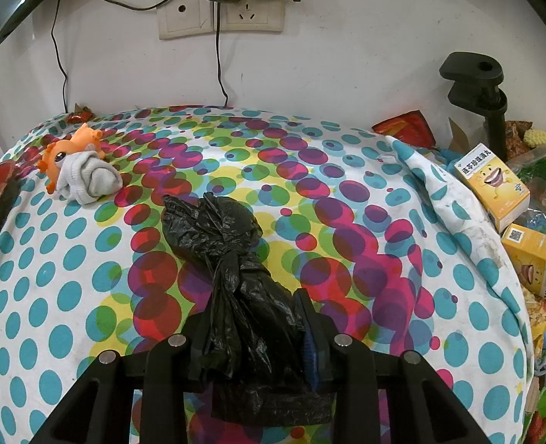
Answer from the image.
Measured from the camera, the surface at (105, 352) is 5.8 centimeters away.
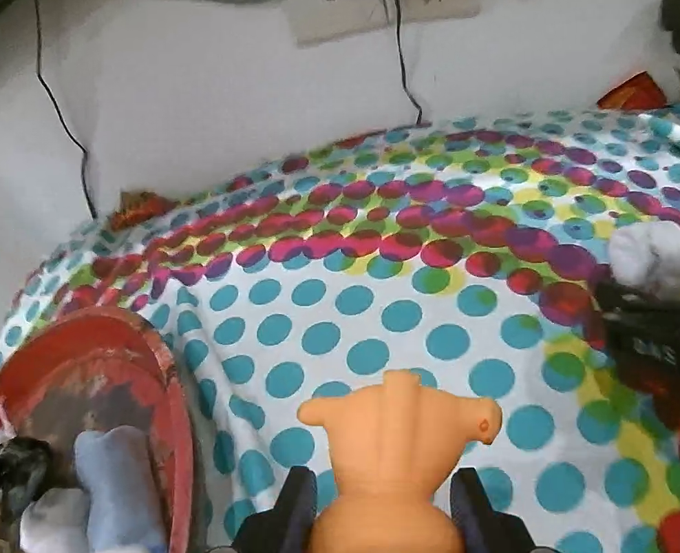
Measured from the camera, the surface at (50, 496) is 17.6 centimeters away.
